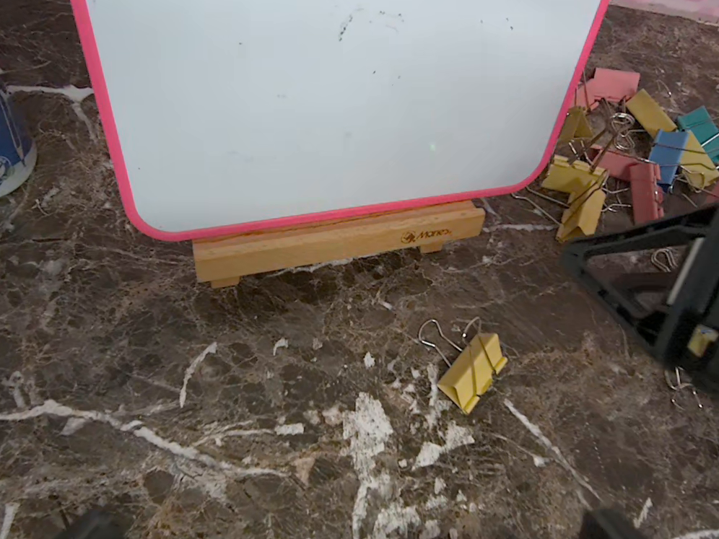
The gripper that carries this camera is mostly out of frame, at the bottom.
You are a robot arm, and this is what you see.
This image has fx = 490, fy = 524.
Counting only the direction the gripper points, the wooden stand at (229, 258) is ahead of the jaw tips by 18.8 centimeters.
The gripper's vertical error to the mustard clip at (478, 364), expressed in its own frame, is 12.0 centimeters down.
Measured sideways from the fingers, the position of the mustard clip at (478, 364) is 8.7 centimeters to the right.
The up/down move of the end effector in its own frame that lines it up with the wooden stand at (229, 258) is 3.9 centimeters down.
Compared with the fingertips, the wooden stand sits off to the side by 7.0 centimeters to the left.
